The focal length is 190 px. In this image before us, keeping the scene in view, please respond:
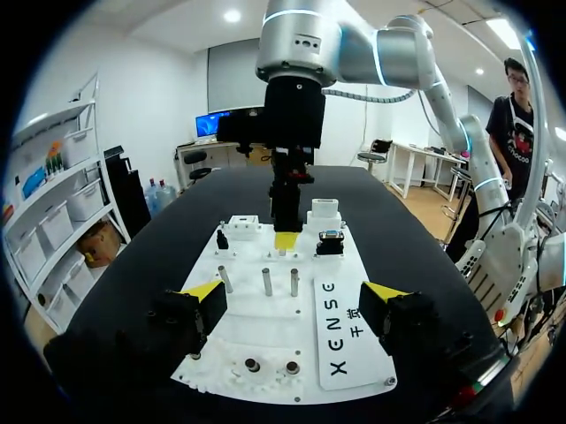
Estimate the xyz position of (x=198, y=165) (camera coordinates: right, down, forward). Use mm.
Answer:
(-1512, -818, 2685)

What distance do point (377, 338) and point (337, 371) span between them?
5.5cm

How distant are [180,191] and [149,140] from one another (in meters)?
0.945

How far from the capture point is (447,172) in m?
2.858

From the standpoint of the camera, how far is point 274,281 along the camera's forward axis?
228 millimetres

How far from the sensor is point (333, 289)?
0.217 m

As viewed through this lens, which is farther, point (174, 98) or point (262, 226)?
point (174, 98)

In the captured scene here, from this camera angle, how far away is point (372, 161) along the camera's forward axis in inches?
80.03

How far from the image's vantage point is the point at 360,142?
2793mm

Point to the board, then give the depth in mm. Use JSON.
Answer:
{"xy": [265, 327], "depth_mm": 170}

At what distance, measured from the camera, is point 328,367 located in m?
0.126

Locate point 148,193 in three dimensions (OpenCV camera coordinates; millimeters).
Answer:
(-1548, -238, 1565)

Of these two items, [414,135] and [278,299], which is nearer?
[278,299]

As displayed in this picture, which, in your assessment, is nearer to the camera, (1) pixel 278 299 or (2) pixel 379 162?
(1) pixel 278 299

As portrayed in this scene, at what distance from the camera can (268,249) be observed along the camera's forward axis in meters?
0.291

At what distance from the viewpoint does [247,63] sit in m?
2.372

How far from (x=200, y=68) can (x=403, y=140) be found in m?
3.676

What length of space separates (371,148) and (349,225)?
6.515 feet
